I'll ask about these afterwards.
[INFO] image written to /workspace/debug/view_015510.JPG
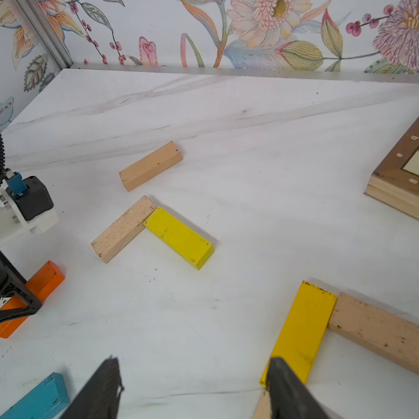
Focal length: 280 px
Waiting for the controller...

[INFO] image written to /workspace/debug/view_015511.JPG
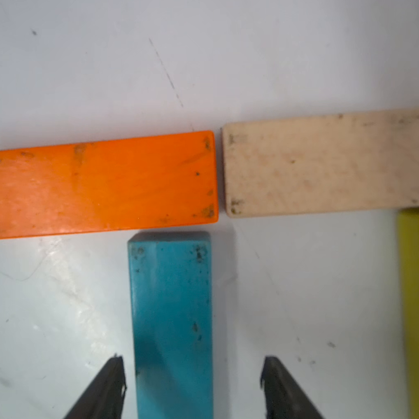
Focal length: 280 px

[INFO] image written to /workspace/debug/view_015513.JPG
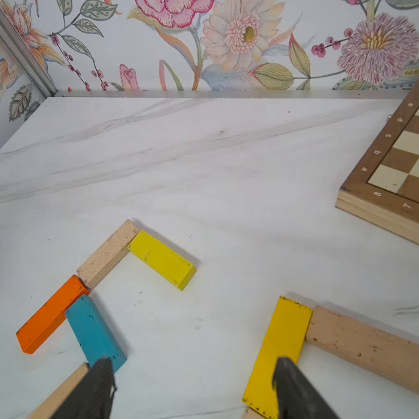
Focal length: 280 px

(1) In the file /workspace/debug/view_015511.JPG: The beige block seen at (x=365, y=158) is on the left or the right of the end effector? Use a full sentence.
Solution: To bring the tool in line with the beige block seen at (x=365, y=158), nudge it right.
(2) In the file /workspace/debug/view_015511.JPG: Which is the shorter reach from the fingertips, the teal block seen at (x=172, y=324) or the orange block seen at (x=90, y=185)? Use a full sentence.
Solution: Between the teal block seen at (x=172, y=324) and the orange block seen at (x=90, y=185), my fingertips are closest to the teal block.
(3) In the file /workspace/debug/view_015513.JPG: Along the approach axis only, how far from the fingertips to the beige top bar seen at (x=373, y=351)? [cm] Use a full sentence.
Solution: Ignoring sideways offset, the beige top bar seen at (x=373, y=351) is ahead of the fingertips along the approach axis by 8.8 centimetres.
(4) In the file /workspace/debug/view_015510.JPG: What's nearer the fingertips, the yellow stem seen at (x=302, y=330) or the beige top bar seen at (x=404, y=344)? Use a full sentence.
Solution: Between the yellow stem seen at (x=302, y=330) and the beige top bar seen at (x=404, y=344), the closer to the fingers is the yellow stem.
